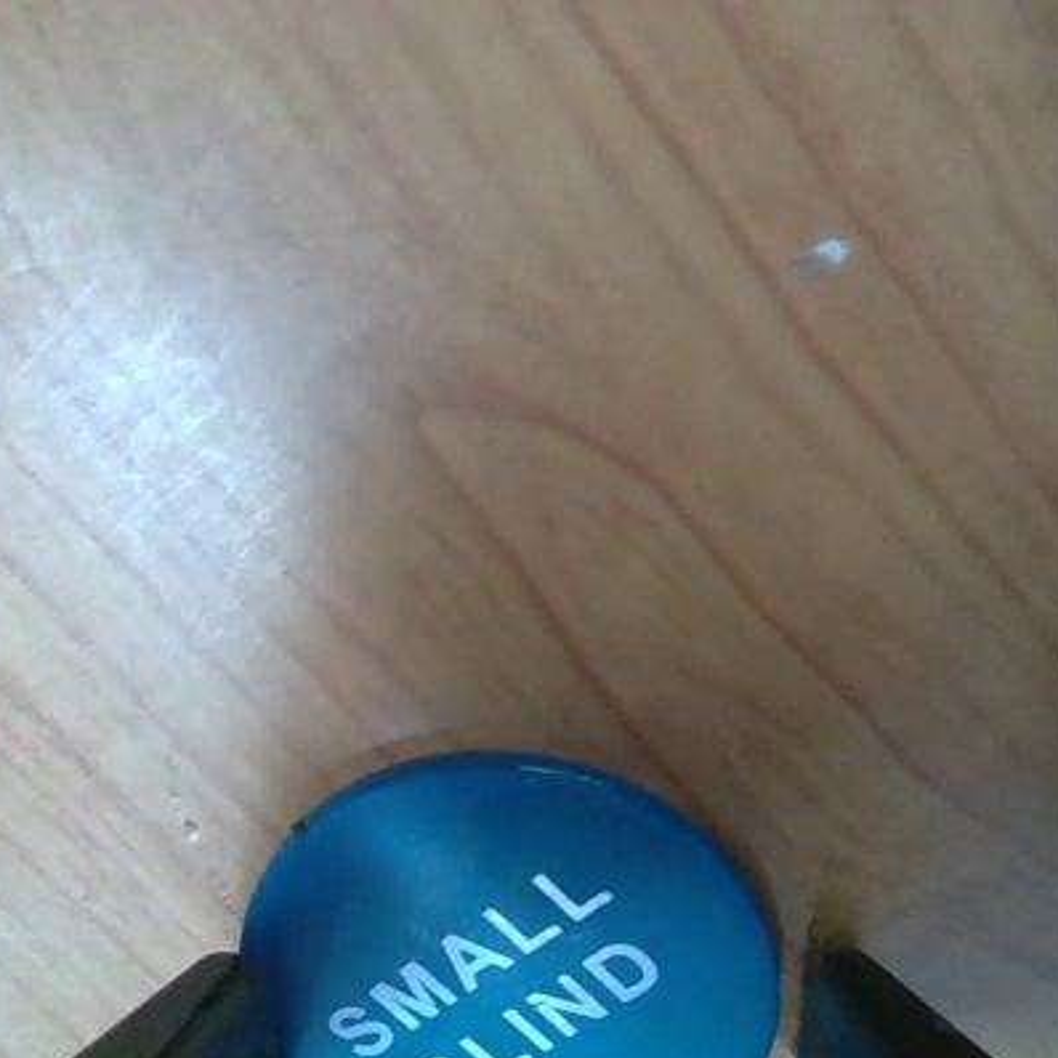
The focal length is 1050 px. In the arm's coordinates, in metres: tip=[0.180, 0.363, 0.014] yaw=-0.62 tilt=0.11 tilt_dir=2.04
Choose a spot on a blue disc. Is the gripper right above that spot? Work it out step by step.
Blue disc: at (517, 968)
Spot straight below the gripper: (533, 1005)
Gap right in the picture ~ -0.002 m
Gap up in the picture ~ 0.006 m
Picture right, in the arm's axes = (cos(yaw), sin(yaw)) = (cos(-0.62), sin(-0.62)) = (0.814, -0.581)
Picture up, in the arm's axes = (-sin(yaw), cos(yaw)) = (0.581, 0.814)
Move = gap right * picture right + gap up * picture up = -0.002 * (0.814, -0.581) + 0.006 * (0.581, 0.814) = (0.002, 0.006) m
New position = tip + move = (0.180, 0.363) + (0.002, 0.006) = (0.182, 0.369) m
Length of the move = sqrt(0.002**2 + 0.006**2) = 0.006 m
Lined up (within 0.02 m)? 0.006 < 0.02, so yes
